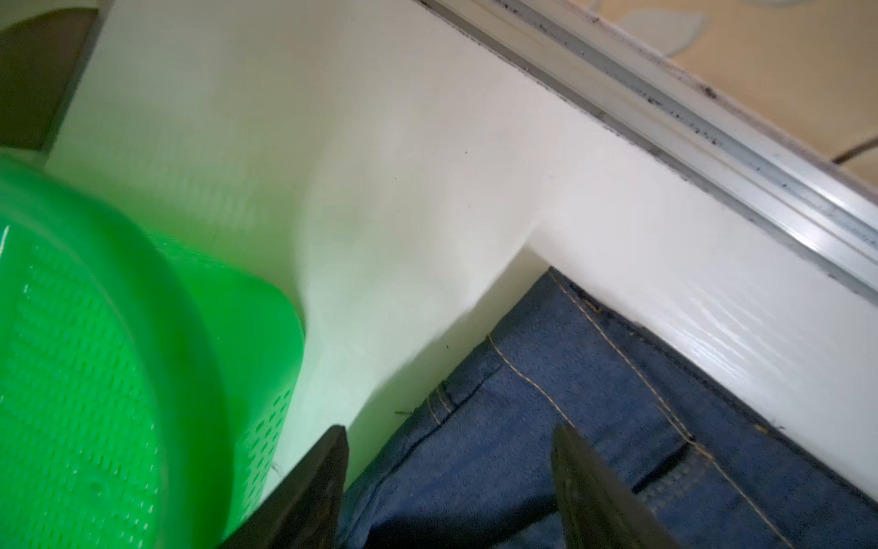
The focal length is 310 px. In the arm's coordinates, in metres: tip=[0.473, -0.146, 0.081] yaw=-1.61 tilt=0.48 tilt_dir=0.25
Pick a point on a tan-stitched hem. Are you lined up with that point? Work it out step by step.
Tan-stitched hem: pixel (666, 410)
Going straight down, the gripper lands at: (461, 382)
Error right in the picture: about 0.090 m
Error up in the picture: about -0.009 m
Picture right, in the arm's axes = (cos(yaw), sin(yaw)) = (cos(-1.61), sin(-1.61)) = (-0.039, -0.999)
Picture up, in the arm's axes = (-sin(yaw), cos(yaw)) = (0.999, -0.039)
Move = error right * picture right + error up * picture up = 0.090 * (-0.039, -0.999) + (-0.009) * (0.999, -0.039) = (-0.013, -0.090) m
Target = tip + move = (0.473, -0.146) + (-0.013, -0.090) = (0.460, -0.236) m
Distance to move = sqrt((-0.013)^2 + (-0.090)^2) = 0.091 m
Lined up (within 0.02 m)? 0.091 >= 0.02, so no
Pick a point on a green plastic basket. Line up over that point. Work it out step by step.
Green plastic basket: pixel (151, 346)
Going straight down, the gripper lands at: (461, 382)
Error right in the picture: about -0.060 m
Error up in the picture: about 0.035 m
Picture right, in the arm's axes = (cos(yaw), sin(yaw)) = (cos(-1.61), sin(-1.61)) = (-0.039, -0.999)
Picture up, in the arm's axes = (-sin(yaw), cos(yaw)) = (0.999, -0.039)
Move = error right * picture right + error up * picture up = -0.060 * (-0.039, -0.999) + 0.035 * (0.999, -0.039) = (0.037, 0.059) m
Target = tip + move = (0.473, -0.146) + (0.037, 0.059) = (0.510, -0.087) m
Distance to move = sqrt(0.037^2 + 0.059^2) = 0.070 m
Lined up to begin with (within 0.02 m)? 0.070 >= 0.02, so no
